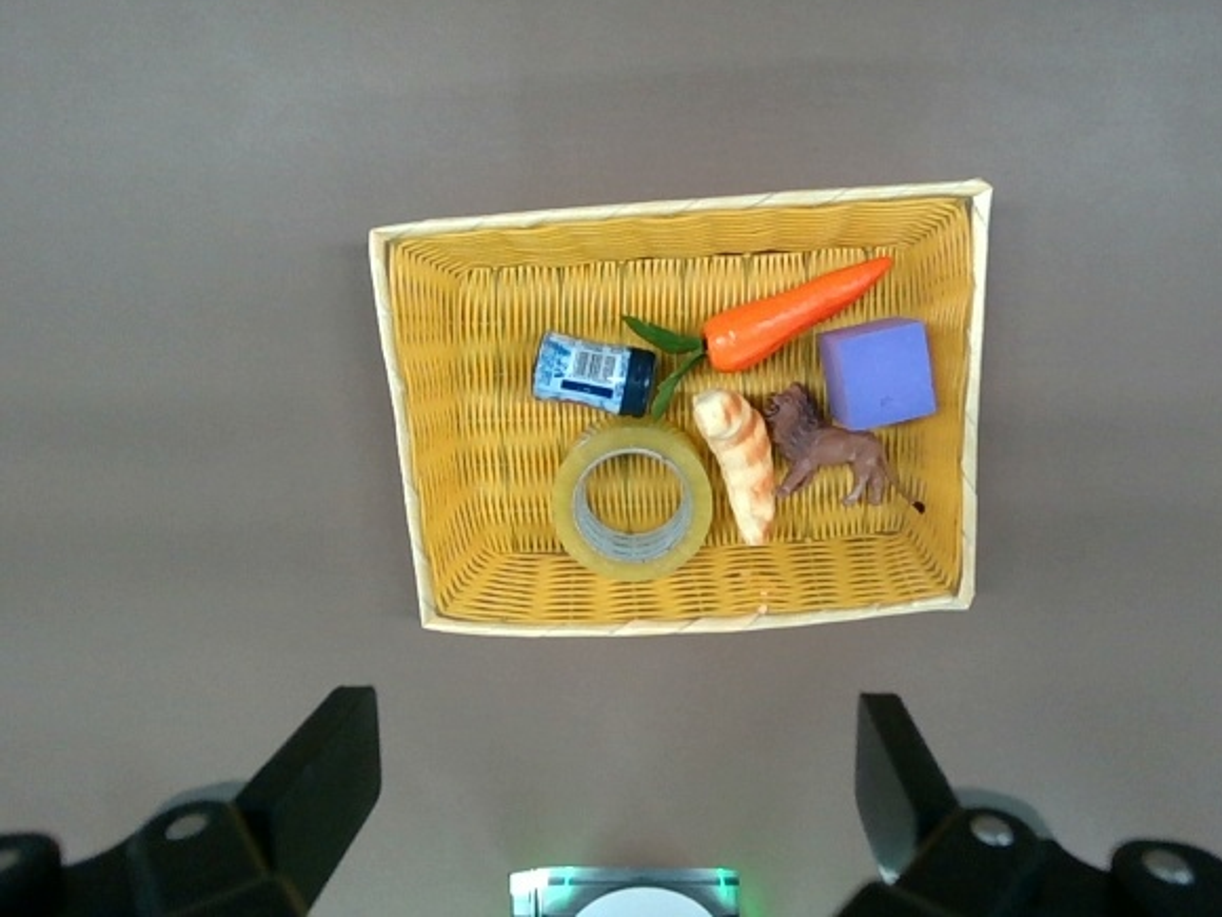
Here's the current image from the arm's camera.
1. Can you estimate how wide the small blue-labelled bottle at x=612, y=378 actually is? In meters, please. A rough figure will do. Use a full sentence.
From the image, the width of the small blue-labelled bottle at x=612, y=378 is estimated at 0.04 meters.
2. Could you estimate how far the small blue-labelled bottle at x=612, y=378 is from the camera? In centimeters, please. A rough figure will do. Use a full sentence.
The depth of the small blue-labelled bottle at x=612, y=378 is 54 centimeters.
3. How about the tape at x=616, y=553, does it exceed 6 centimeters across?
Yes.
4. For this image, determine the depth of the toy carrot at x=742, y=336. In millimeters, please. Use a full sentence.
In camera coordinates, the toy carrot at x=742, y=336 has a depth of 548 millimeters.
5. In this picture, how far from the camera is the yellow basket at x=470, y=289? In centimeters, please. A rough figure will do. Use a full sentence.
The yellow basket at x=470, y=289 sits 57 centimeters from the camera.
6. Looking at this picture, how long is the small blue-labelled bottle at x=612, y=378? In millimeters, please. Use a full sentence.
The estimate for the length of the small blue-labelled bottle at x=612, y=378 is 78 millimeters.
